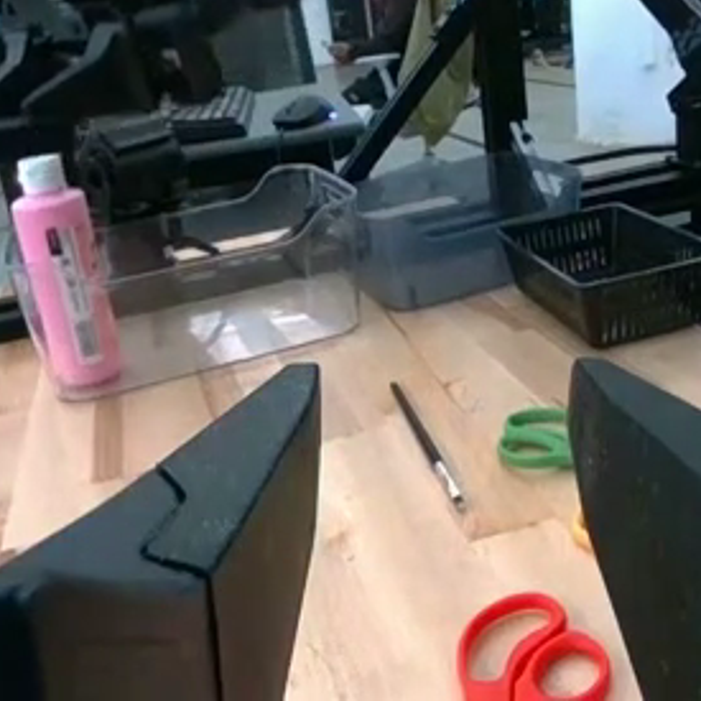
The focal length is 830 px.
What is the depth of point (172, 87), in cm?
52.1
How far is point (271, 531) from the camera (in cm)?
7.8
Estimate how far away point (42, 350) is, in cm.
58.9
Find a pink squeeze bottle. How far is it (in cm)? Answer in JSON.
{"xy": [49, 212], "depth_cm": 55.2}
